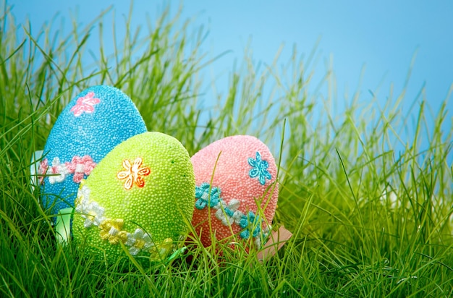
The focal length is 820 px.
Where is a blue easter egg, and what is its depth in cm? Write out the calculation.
Location: (85, 142)
Edge pixels: (41, 202), (121, 91)
Span in pixels = sqrt((121 - 41)^2 + (202 - 91)^2) = 137 px
True span ≈ 7.2 cm
Depth = focal length * true span / span in pixels = 820 * 7.2 / 137 = 43.1 cm
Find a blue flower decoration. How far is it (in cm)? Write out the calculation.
Location: (259, 168)
Edge pixels: (256, 152), (265, 182)
Span in pixels = sqrt((265 - 256)^2 + (182 - 152)^2) = 31 px
True span ≈ 1.7 cm
Depth = focal length * true span / span in pixels = 820 * 1.7 / 31 = 45.0 cm
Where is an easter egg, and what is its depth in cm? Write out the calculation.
Location: (136, 200)
Edge pixels: (95, 254), (181, 144)
Span in pixels = sqrt((181 - 95)^2 + (254 - 144)^2) = 140 px
True span ≈ 6.7 cm
Depth = focal length * true span / span in pixels = 820 * 6.7 / 140 = 39.2 cm
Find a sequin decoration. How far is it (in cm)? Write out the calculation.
Location: (133, 173)
Edge pixels: (120, 179), (146, 166)
Span in pixels = sqrt((146 - 120)^2 + (179 - 166)^2) = 29 px
True span ≈ 1.4 cm
Depth = focal length * true span / span in pixels = 820 * 1.4 / 29 = 39.6 cm
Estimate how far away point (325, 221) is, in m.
0.53
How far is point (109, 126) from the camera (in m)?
0.43
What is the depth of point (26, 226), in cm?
41.8
